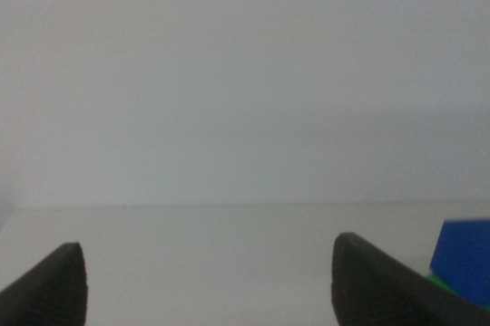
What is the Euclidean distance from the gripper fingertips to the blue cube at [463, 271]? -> 10.6 inches.
